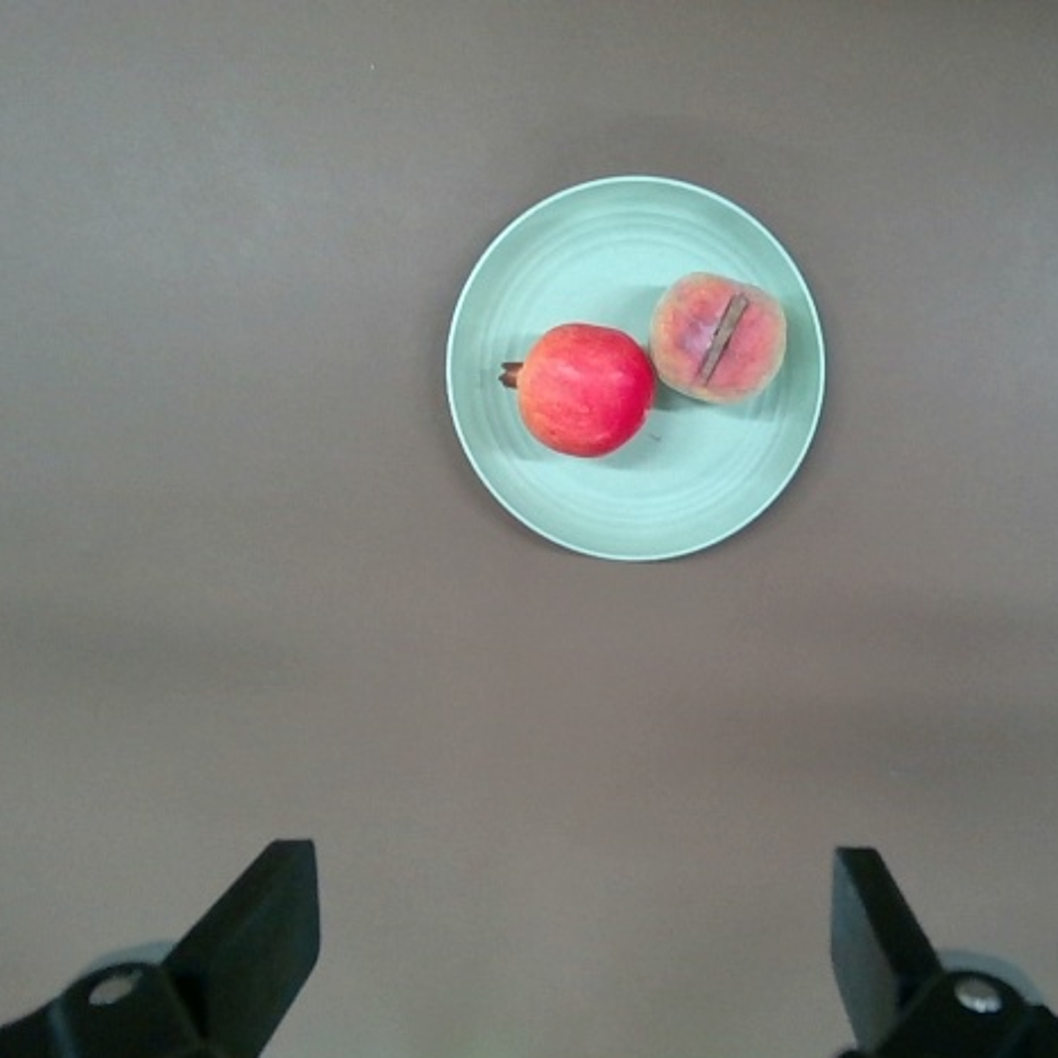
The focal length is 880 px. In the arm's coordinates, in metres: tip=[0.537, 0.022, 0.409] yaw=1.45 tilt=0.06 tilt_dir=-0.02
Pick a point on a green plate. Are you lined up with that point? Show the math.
Green plate: at (596, 250)
Spot straight below the gripper: (613, 535)
Error right in the image ≈ -0.008 m
Error up in the image ≈ 0.172 m
Image right, in the arm's axes = (cos(yaw), sin(yaw)) = (cos(1.45), sin(1.45)) = (0.121, 0.993)
Image up, in the arm's axes = (-sin(yaw), cos(yaw)) = (-0.993, 0.121)
Move = error right * image right + error up * image up = -0.008 * (0.121, 0.993) + 0.172 * (-0.993, 0.121) = (-0.172, 0.013) m
New position = tip + move = (0.537, 0.022) + (-0.172, 0.013) = (0.365, 0.035) m
Length of the move = sqrt((-0.172)^2 + 0.013^2) = 0.172 m
Lined up (within 0.02 m)? 0.172 >= 0.02, so no
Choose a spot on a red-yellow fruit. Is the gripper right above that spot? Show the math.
Red-yellow fruit: at (717, 329)
Spot straight below the gripper: (613, 535)
Error right in the image ≈ 0.059 m
Error up in the image ≈ 0.121 m
Image right, in the arm's axes = (cos(yaw), sin(yaw)) = (cos(1.45), sin(1.45)) = (0.121, 0.993)
Image up, in the arm's axes = (-sin(yaw), cos(yaw)) = (-0.993, 0.121)
Move = error right * image right + error up * image up = 0.059 * (0.121, 0.993) + 0.121 * (-0.993, 0.121) = (-0.113, 0.073) m
New position = tip + move = (0.537, 0.022) + (-0.113, 0.073) = (0.424, 0.095) m
Length of the move = sqrt((-0.113)^2 + 0.073^2) = 0.135 m
Lined up (within 0.02 m)? 0.135 >= 0.02, so no
